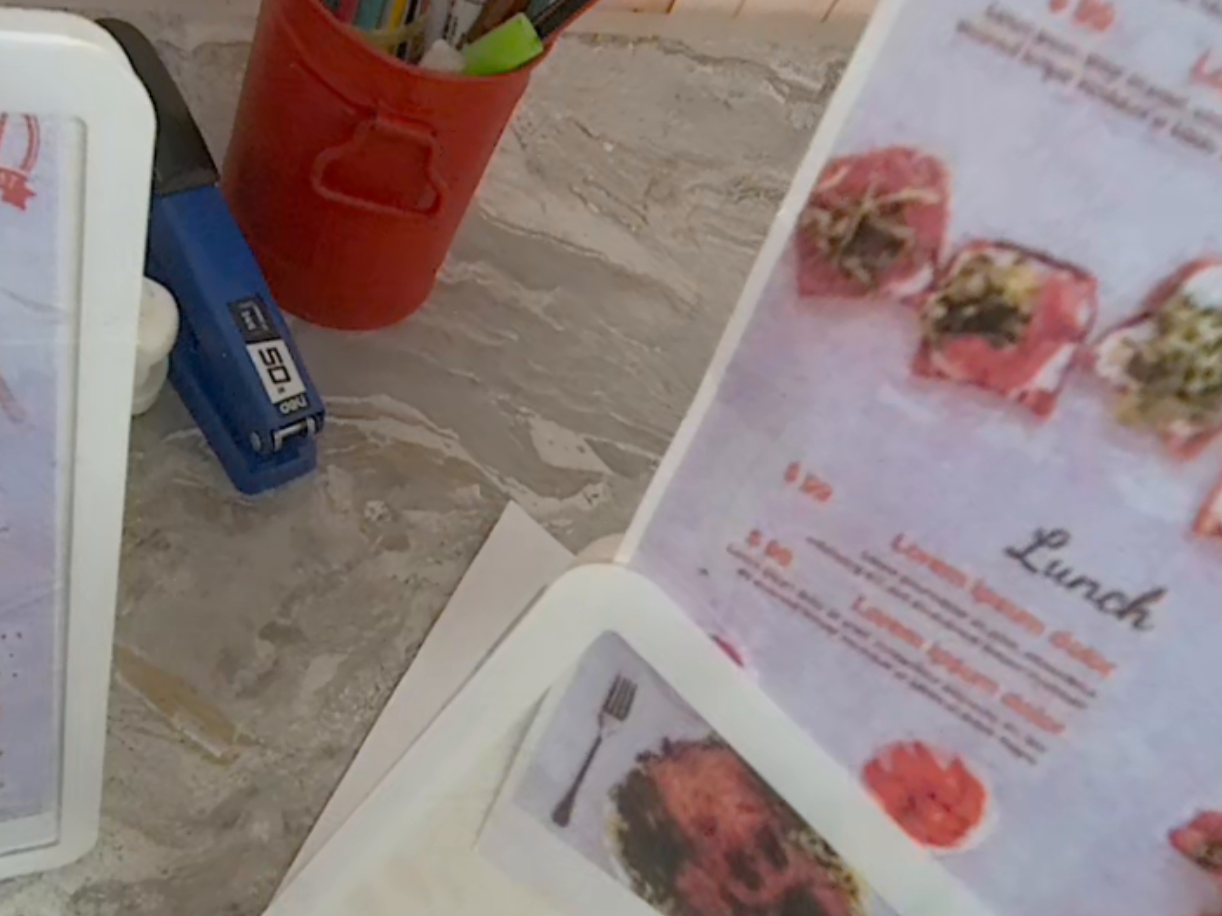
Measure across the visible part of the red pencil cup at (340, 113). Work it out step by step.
Real span ≈ 8.2 cm
Edges: (245, 69), (479, 178)
Apparent span = √((479 - 245)² + (178 - 69)²) = 258 px
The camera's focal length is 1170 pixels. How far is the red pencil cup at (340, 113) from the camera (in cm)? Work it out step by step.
Depth = focal length × real span / apparent span = 1170 × 8.2 / 258 = 37.2 cm
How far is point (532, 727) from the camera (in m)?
0.184
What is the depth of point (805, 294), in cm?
15.3
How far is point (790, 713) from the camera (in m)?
0.168
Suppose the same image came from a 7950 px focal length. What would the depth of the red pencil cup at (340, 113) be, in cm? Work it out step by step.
Depth = focal length × real span / apparent span = 7950 × 8.2 / 258 = 252.7 cm
